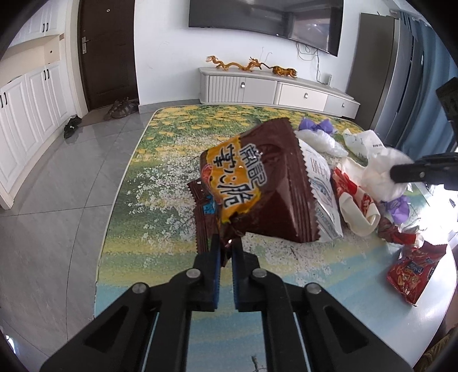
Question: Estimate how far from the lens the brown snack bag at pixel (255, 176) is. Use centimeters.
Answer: 9.5 centimeters

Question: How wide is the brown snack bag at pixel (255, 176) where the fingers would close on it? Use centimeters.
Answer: 5.3 centimeters

